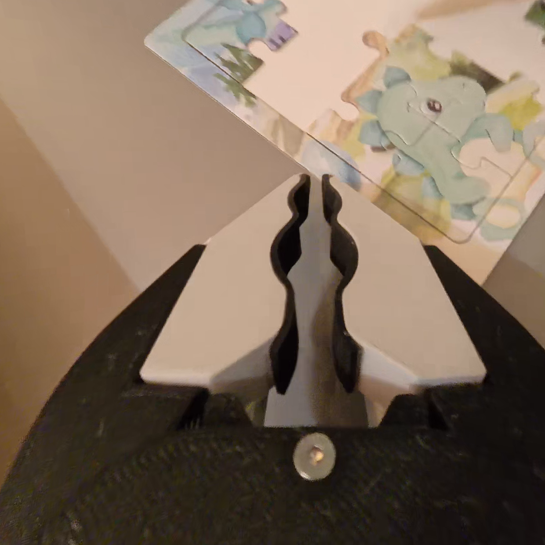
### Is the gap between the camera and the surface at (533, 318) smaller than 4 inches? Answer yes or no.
no

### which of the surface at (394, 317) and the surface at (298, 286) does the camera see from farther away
the surface at (298, 286)

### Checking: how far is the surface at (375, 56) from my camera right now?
6.7 inches

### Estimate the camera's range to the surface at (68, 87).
7.6 inches

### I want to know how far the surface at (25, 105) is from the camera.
7.6 inches

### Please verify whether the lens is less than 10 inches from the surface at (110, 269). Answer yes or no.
yes

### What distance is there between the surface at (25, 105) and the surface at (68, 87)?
0.9 inches

